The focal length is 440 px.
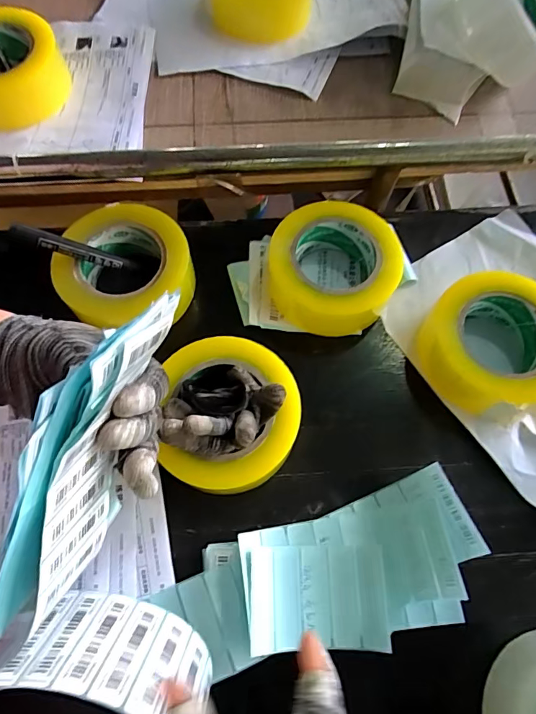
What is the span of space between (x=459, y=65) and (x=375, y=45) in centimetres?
11.5

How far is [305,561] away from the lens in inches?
13.80

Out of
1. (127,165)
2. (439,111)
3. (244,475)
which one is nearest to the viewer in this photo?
(244,475)

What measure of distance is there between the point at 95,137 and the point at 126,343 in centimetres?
36.3

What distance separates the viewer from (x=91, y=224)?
412 mm

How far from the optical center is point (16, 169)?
39.9 centimetres

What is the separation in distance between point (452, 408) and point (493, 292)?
107mm

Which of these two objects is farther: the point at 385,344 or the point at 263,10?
the point at 263,10

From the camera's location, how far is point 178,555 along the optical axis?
1.163 ft

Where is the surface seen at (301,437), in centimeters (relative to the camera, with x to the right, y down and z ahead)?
(3.0, 7.1, 39.1)

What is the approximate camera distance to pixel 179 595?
33.6 cm

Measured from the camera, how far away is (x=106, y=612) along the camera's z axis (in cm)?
29.8

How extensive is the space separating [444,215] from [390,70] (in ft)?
0.594

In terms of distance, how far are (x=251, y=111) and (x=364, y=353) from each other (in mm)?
290

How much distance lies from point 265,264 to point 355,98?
0.214 meters

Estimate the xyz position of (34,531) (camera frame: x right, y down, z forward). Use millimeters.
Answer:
(-115, 86, 217)

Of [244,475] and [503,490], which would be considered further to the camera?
[503,490]

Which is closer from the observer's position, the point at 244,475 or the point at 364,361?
the point at 244,475

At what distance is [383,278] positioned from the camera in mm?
393

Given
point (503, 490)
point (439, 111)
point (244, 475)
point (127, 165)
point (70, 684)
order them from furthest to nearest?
1. point (439, 111)
2. point (127, 165)
3. point (503, 490)
4. point (244, 475)
5. point (70, 684)

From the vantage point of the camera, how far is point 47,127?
0.455 metres

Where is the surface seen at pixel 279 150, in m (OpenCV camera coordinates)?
(0.011, -0.195, 0.415)

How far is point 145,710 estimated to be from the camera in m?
0.248
